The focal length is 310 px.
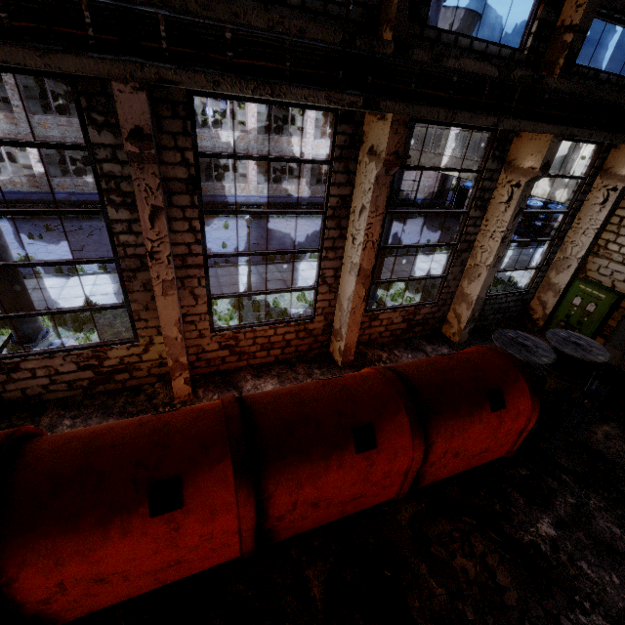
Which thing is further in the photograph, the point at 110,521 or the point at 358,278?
the point at 358,278

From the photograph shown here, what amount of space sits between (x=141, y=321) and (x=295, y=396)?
4235mm

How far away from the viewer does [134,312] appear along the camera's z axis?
276 inches

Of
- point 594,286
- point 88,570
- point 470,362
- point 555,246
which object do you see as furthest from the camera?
point 555,246

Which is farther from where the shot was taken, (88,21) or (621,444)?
(621,444)

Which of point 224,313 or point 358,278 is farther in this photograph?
point 224,313

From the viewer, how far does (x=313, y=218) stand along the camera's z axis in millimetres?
25109

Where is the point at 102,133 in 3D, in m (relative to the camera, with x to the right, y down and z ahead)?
(-3.52, -3.00, 5.23)

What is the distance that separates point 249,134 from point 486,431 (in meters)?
24.1

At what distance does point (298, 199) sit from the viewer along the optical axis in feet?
81.2

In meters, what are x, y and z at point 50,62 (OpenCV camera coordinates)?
(-3.32, -3.16, 3.95)

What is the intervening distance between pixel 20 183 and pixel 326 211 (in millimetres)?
23418

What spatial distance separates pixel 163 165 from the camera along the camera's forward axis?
577cm

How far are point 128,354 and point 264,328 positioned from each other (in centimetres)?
330

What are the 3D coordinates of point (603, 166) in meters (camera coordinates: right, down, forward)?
(9.25, -4.65, 9.95)

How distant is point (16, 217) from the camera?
18750 millimetres

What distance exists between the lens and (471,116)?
6.39 metres

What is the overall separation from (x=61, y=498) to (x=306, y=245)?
675 inches

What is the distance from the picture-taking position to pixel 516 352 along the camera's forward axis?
27.5 ft

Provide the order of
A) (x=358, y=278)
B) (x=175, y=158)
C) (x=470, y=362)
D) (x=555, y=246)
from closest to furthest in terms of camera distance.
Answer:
(x=175, y=158)
(x=470, y=362)
(x=358, y=278)
(x=555, y=246)

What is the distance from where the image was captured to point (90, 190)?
21.4m

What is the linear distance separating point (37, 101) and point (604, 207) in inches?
2229

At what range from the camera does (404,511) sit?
19.9ft
